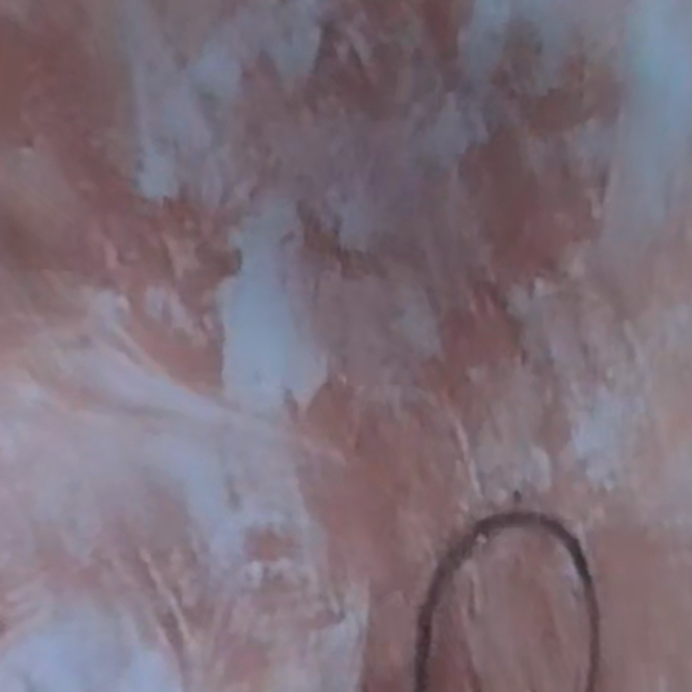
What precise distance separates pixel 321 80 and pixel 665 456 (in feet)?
1.439

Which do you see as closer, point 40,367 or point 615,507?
point 40,367

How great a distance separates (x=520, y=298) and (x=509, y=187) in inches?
3.76

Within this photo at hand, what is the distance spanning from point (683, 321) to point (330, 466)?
33.2cm

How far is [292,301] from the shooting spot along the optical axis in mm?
1007

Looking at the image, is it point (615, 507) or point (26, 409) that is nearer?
point (26, 409)

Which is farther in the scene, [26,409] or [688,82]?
[688,82]

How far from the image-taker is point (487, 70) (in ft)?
3.405

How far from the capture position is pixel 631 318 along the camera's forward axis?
105.8cm

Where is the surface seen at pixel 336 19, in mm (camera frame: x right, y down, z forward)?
(-8, -275, 1010)

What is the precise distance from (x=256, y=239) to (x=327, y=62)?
0.529 feet

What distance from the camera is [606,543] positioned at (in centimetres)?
106.3

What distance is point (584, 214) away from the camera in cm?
105.3

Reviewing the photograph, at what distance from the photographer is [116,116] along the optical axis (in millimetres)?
981

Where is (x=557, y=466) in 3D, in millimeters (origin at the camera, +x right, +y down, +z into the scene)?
(180, 103, 1054)

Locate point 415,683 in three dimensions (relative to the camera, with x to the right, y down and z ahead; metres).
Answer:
(0.057, 0.283, 1.032)

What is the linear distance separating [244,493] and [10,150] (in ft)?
1.116

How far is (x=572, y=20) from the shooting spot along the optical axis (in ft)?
3.430

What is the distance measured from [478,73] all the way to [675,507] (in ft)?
1.357

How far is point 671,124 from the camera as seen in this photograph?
106.9 cm

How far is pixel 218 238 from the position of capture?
0.997 m
